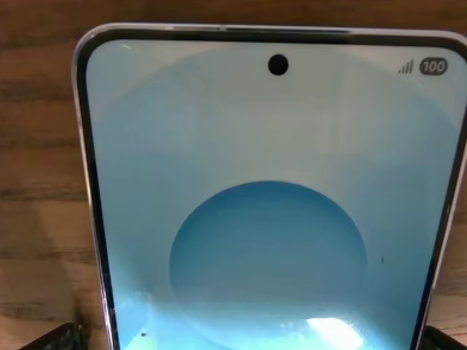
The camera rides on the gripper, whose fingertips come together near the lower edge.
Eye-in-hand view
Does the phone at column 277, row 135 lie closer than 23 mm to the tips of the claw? no
